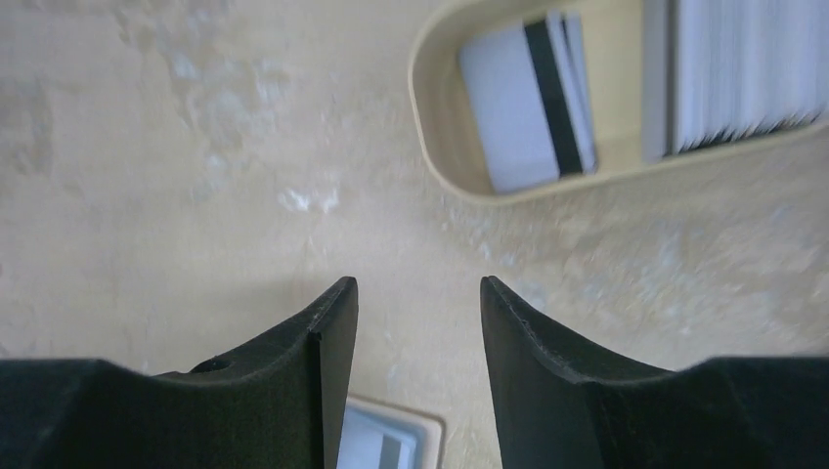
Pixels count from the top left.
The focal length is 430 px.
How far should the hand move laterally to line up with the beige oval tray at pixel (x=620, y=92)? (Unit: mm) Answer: From here, 108 millimeters right.
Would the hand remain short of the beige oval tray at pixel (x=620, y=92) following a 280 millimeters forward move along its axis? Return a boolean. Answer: False
